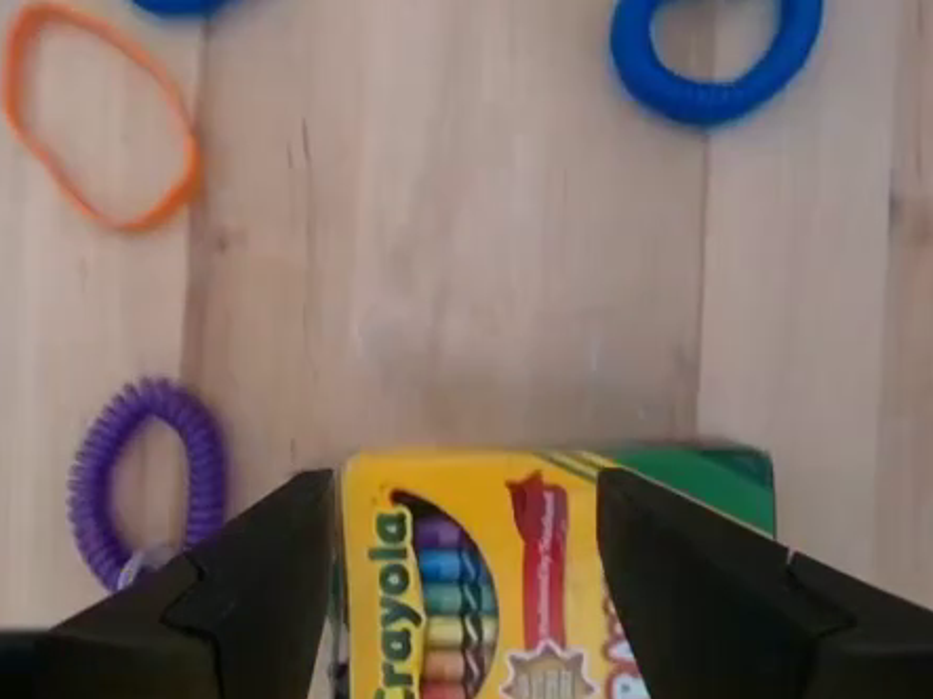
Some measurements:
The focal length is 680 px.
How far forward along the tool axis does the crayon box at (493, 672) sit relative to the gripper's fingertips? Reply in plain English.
Measured along the approach axis, the fingertips are short of the crayon box by 23 millimeters.
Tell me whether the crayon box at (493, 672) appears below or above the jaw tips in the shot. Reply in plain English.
In the shot, the crayon box at (493, 672) is below the jaw tips.
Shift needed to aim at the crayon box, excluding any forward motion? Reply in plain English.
To aim the arm at the crayon box, jog it 9 millimeters to the right and 56 millimeters down.
